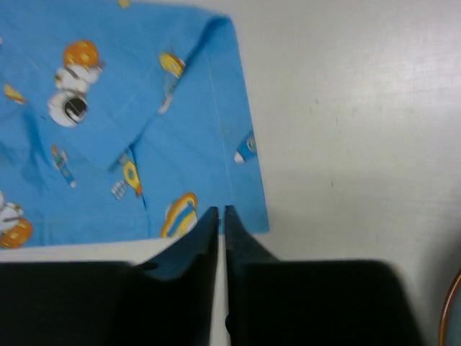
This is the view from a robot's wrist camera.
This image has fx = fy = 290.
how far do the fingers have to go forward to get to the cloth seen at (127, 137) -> 12.6 centimeters ahead.
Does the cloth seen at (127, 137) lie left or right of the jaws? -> I'm going with left.
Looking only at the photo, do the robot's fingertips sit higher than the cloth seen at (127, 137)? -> No.
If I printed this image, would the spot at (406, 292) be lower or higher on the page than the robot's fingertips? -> In the image, the spot at (406, 292) appears lower than the robot's fingertips.
